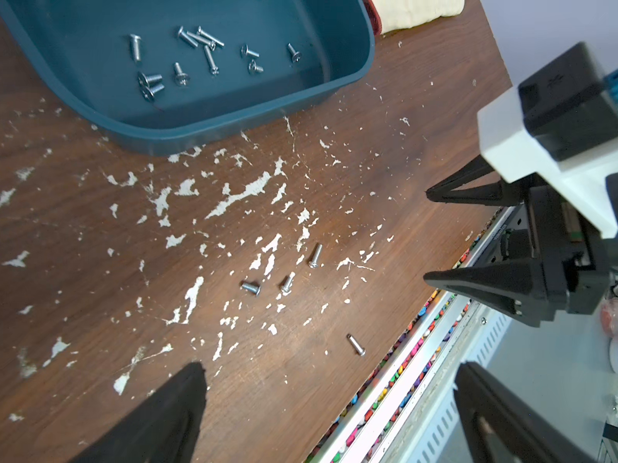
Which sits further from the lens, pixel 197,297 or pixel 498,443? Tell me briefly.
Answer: Pixel 197,297 is further.
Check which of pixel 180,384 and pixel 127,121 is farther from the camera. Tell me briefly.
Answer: I'd go with pixel 127,121.
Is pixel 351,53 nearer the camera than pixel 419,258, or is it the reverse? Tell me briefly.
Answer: That would be pixel 351,53.
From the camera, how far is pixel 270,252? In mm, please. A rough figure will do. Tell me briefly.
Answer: Roughly 243 mm from the viewpoint.
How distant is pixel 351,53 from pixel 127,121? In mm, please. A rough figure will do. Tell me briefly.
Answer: Looks like 206 mm.
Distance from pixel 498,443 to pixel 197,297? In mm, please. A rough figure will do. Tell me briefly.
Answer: approx 202 mm
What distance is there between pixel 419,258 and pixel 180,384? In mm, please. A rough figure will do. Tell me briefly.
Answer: roughly 304 mm
